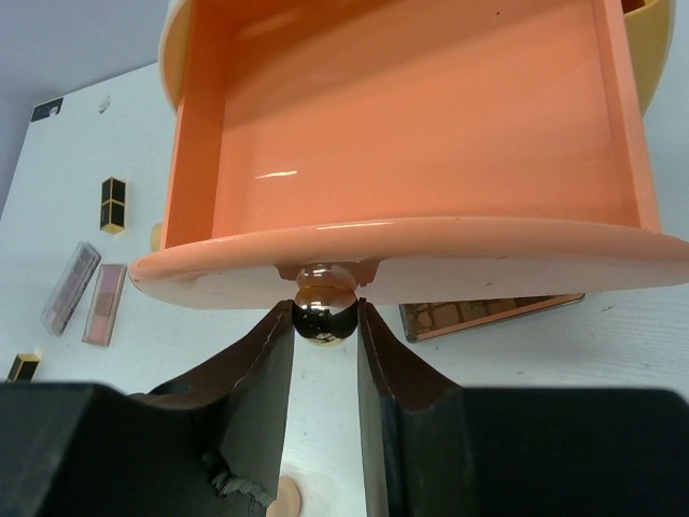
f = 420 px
Seen from the camera, of the surface at (273, 296) and the surface at (180, 102) the further one is the surface at (180, 102).
The orange drawer @ (410, 120) lies at roughly 0.18 m from the camera.
The distance separating the orange drawer @ (410, 120) and the surface at (606, 173) is roughly 0.08 m.
The depth of the surface at (507, 377) is 0.30 m.
The camera sees the surface at (606, 173) at a depth of 0.13 m.
Measured from the camera, the surface at (266, 148) is 0.21 m away.
The surface at (180, 102) lies at a distance from the surface at (507, 377) of about 0.27 m.
The surface at (452, 220) lies at roughly 0.10 m from the camera.
